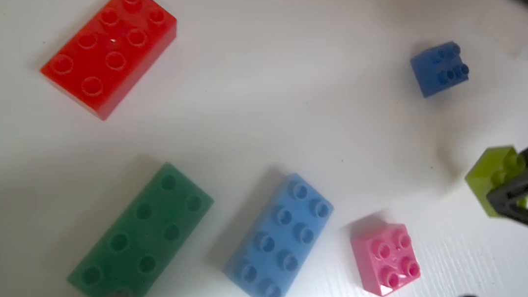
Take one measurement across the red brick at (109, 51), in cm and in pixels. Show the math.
Real size: about 6.4 cm
Edges: (71, 96), (153, 0)
Size in the image = sqrt((153 - 71)^2 + (96 - 0)^2) = 126 px
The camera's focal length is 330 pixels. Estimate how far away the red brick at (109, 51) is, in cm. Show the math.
Distance from the camera = focal length * real size / size in the image = 330 * 6.4 / 126 = 16.8 cm
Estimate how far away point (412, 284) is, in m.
0.223
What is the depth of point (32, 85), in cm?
17.0
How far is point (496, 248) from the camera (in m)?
0.254
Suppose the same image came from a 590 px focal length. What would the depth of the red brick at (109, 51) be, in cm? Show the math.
Distance from the camera = focal length * real size / size in the image = 590 * 6.4 / 126 = 30.0 cm
